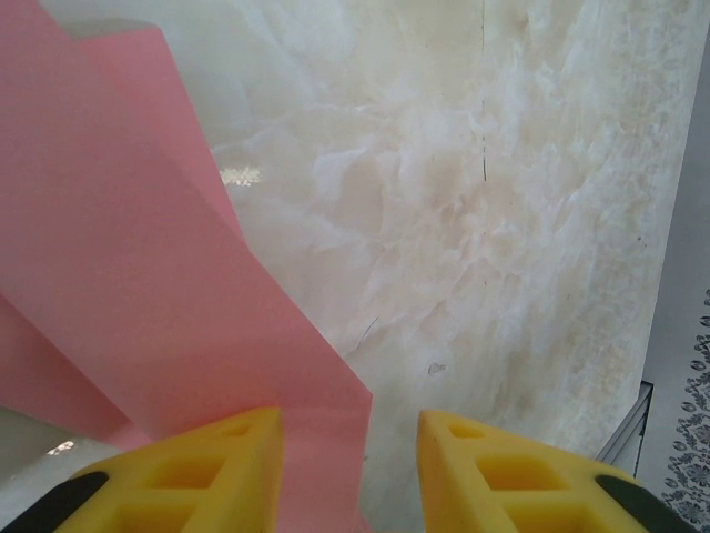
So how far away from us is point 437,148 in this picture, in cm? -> ~16.2 centimetres
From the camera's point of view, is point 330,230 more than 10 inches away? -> no
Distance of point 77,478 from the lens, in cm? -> ~6.3 centimetres
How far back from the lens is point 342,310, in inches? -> ~5.6 inches
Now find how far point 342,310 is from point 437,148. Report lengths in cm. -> ~7.0 centimetres
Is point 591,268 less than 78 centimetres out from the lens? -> yes
